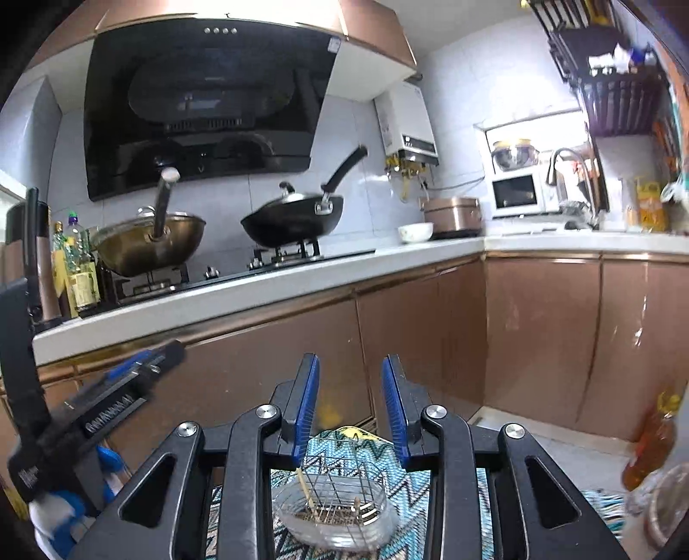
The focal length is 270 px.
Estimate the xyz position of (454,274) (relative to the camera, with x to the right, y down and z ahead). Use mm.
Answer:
(315, -56, 762)

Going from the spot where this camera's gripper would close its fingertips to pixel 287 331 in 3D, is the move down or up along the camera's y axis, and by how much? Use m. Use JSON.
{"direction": "down", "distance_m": 0.030}

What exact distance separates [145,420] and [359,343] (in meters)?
0.45

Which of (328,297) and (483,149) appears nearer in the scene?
(328,297)

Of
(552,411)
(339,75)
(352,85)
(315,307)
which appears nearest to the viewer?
(315,307)

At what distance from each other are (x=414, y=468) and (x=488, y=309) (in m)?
0.98

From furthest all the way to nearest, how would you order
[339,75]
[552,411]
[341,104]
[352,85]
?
[341,104] → [352,85] → [339,75] → [552,411]

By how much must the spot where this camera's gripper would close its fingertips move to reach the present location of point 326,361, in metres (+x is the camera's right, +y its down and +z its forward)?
(-0.048, 0.097, 0.380)

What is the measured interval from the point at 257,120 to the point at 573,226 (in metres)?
1.41

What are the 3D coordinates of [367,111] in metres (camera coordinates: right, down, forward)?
(0.098, -1.016, 1.233)

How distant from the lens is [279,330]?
17.63 inches

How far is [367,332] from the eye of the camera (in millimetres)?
568

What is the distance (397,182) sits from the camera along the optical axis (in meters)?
1.37

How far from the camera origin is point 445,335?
0.75 m

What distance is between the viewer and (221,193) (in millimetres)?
868

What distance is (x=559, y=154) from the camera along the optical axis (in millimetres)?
755

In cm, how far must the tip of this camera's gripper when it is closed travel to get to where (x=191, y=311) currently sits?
33.1

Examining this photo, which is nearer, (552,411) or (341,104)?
(552,411)

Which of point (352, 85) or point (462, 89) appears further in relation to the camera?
point (462, 89)

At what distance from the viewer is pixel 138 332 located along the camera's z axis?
0.30m

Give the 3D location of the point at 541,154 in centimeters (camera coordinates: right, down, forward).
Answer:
(98.5, -71.2, 96.4)

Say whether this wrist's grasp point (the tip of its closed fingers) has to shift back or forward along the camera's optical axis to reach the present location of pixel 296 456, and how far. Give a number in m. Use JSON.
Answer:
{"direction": "back", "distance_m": 0.063}

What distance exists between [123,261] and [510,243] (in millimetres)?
1126

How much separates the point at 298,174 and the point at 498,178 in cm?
104.9

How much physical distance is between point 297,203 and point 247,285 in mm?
316

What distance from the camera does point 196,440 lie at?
60 millimetres

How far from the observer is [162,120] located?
0.47 meters
